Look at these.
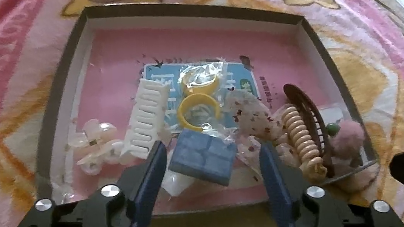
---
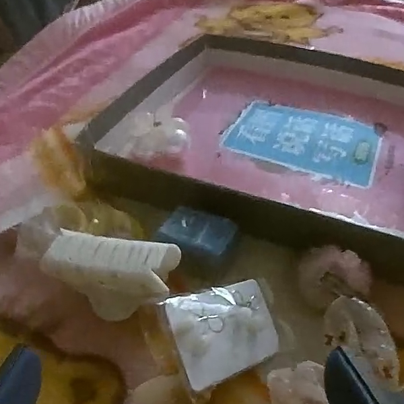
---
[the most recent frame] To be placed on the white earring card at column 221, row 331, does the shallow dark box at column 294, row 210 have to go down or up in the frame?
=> Down
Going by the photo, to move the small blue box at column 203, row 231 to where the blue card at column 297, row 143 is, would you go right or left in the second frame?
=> Right
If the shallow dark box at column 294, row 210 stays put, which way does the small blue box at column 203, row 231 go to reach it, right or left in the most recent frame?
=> Right
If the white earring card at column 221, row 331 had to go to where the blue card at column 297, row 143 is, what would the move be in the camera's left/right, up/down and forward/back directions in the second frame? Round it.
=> 7 cm to the right, 12 cm up and 14 cm forward
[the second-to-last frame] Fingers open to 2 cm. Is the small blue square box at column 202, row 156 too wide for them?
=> Yes
